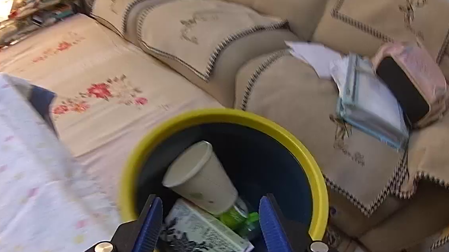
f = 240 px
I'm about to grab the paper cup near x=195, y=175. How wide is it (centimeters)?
I'd say 6.6 cm.

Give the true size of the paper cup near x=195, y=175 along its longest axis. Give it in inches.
close to 4.0 in

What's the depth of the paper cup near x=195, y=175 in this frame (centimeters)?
29.5 cm.

